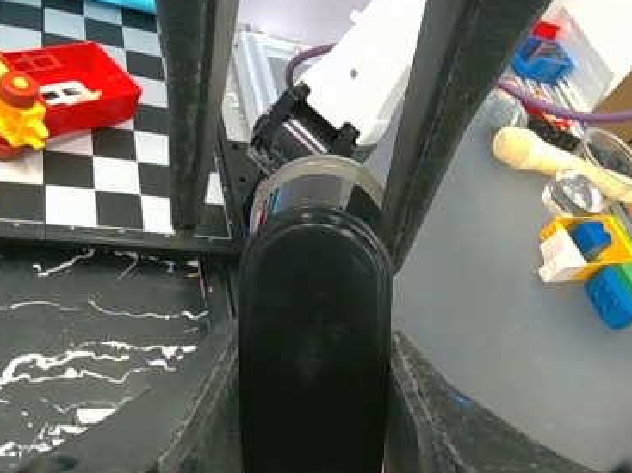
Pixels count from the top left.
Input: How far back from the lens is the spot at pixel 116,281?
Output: 0.505m
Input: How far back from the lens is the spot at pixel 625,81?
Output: 2.572m
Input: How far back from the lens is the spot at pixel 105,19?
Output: 0.652m
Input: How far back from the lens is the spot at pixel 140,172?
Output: 0.555m
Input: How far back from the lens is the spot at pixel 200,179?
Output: 0.145m
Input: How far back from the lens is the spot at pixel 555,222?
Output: 0.749m
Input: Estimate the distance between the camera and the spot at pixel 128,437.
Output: 0.082m
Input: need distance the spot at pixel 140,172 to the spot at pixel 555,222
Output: 0.456m
